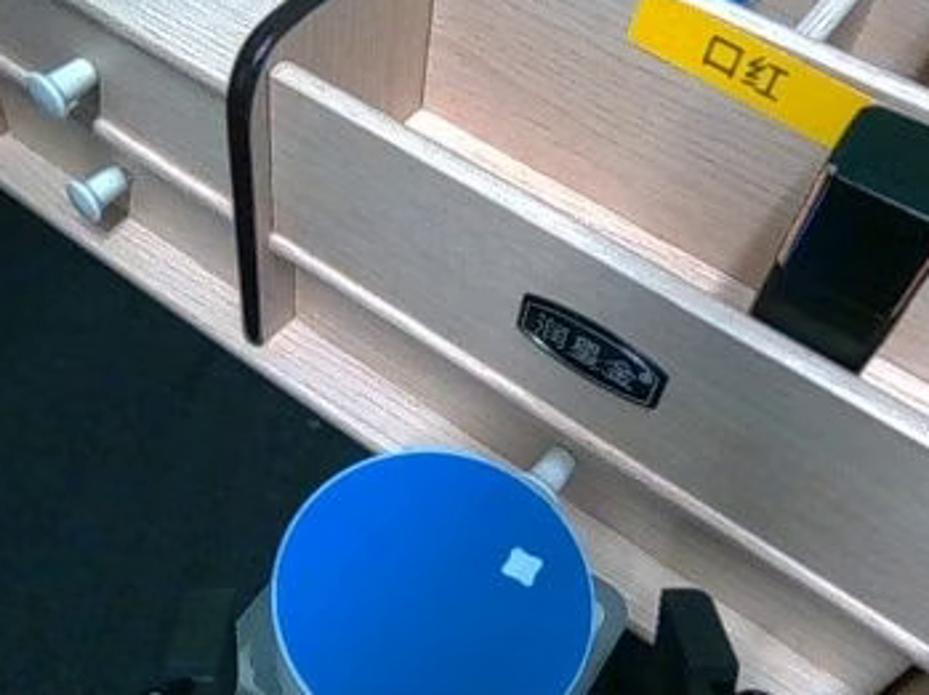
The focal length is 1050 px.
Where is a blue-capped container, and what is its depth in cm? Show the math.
Position in the image: (432, 595)
Endpoints: (275, 640), (594, 597)
Apparent size = √((594 - 275)² + (640 - 597)²) = 322 px
Actual size ≈ 5.2 cm
Depth = focal length × actual size / apparent size = 1050 × 5.2 / 322 = 17.0 cm
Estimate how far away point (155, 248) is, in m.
0.280
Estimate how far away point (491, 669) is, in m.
0.165
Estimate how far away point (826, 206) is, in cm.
14.9
